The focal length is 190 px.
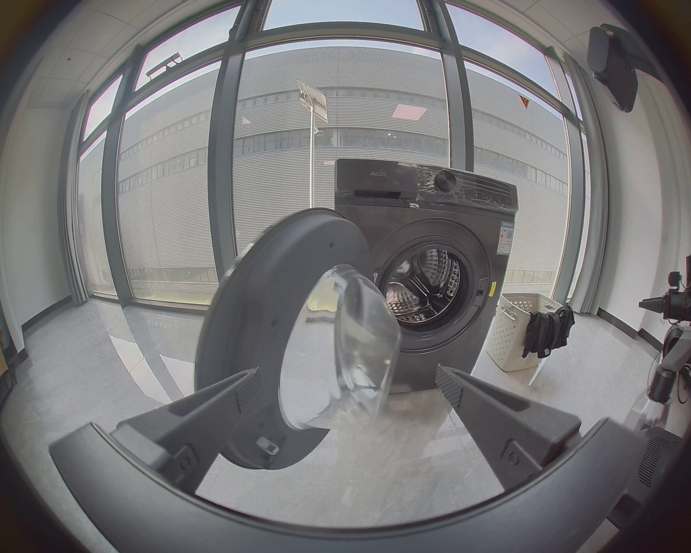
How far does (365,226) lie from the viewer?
18.80 inches

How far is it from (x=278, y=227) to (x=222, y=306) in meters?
0.094

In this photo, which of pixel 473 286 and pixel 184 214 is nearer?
pixel 473 286

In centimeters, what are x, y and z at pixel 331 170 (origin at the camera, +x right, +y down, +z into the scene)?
(-8.3, -62.6, 101.2)

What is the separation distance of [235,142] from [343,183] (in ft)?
3.518

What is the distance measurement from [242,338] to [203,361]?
38 mm

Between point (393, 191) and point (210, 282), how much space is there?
1.407m

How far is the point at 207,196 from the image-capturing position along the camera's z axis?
1024 millimetres

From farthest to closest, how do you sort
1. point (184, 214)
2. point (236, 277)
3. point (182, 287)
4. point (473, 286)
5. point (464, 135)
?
point (182, 287), point (184, 214), point (464, 135), point (473, 286), point (236, 277)

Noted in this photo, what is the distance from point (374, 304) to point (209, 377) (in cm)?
27.0

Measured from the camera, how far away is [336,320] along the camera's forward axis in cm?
25.6

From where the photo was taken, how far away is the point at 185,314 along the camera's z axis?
4.067ft

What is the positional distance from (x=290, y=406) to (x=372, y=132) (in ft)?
4.187

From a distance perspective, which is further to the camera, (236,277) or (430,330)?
(430,330)

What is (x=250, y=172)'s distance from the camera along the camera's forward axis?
1007 millimetres

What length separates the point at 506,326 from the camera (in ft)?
2.379

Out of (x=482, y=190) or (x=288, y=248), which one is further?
(x=482, y=190)

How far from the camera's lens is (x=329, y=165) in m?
1.002

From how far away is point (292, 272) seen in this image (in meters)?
0.185

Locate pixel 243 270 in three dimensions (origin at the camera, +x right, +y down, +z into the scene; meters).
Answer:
(-0.087, -0.005, 0.149)

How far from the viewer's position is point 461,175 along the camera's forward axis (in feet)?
1.418

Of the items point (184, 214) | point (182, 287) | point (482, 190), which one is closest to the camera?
point (482, 190)

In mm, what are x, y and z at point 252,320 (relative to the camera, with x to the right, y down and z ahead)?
(-80, 38, 149)
